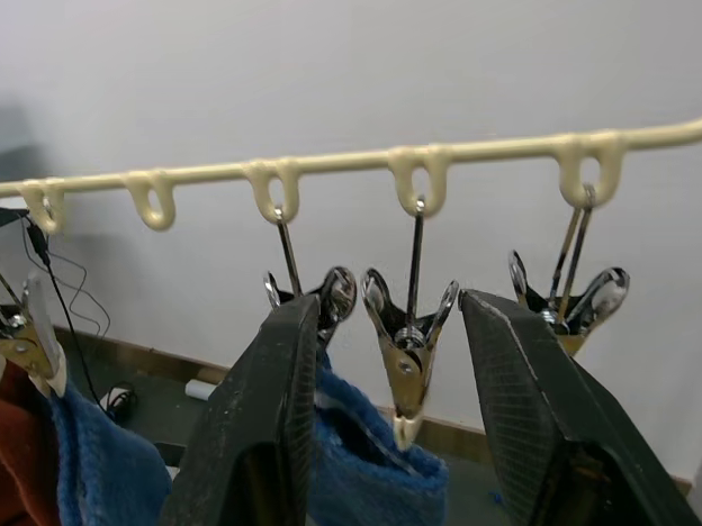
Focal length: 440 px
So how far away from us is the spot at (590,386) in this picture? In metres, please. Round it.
0.07 m
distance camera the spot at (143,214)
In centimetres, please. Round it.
15 cm
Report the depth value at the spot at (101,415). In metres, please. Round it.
0.20 m
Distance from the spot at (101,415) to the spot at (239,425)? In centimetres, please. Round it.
18 cm
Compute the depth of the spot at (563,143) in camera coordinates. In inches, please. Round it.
5 in
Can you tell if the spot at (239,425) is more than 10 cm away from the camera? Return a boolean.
false
